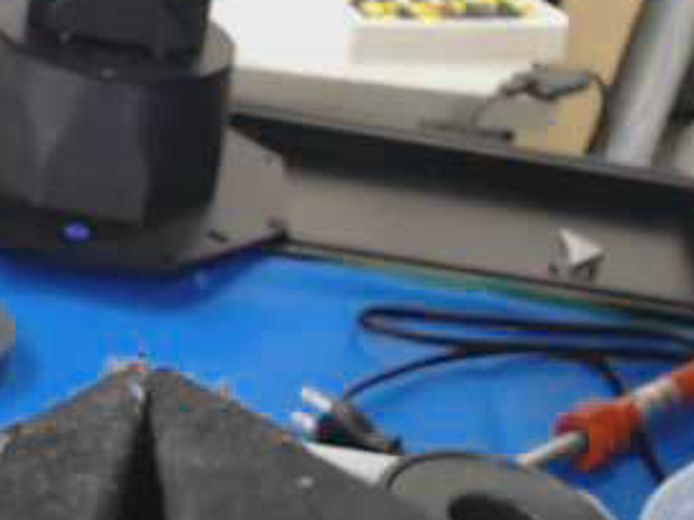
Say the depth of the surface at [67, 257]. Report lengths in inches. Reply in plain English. The surface at [67, 257] lies at roughly 30.7 in from the camera.
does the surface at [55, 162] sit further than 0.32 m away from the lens Yes.
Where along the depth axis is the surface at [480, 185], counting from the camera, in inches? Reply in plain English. In camera coordinates, the surface at [480, 185] has a depth of 37.7 in.
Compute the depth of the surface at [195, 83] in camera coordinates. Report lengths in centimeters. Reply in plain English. The surface at [195, 83] lies at roughly 79.7 cm from the camera.
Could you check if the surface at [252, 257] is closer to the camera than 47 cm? No.
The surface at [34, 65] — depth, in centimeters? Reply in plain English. Measured from the camera, the surface at [34, 65] is 78.2 cm away.
